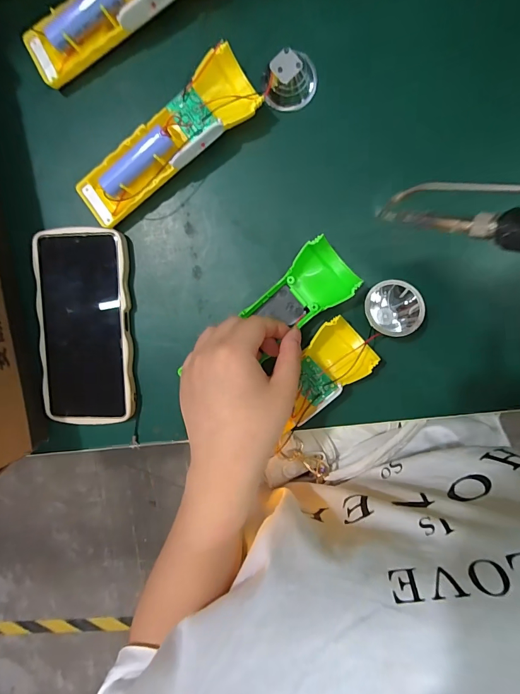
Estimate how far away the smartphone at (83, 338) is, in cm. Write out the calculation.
Opposite edges: (79, 227), (90, 425)
Real size across the line of sight ≈ 17.4 cm
Apparent size = sqrt((90 - 79)^2 + (425 - 227)^2) = 198 px
Focal length ≈ 370 px
Depth = focal length * real size / apparent size = 370 * 17.4 / 198 = 32.5 cm
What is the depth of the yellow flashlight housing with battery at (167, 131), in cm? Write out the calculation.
Opposite edges: (83, 202), (244, 73)
Real size across the line of sight ≈ 16.4 cm
Apparent size = sqrt((244 - 83)^2 + (202 - 73)^2) = 206 px
Depth = focal length * real size / apparent size = 370 * 16.4 / 206 = 29.5 cm
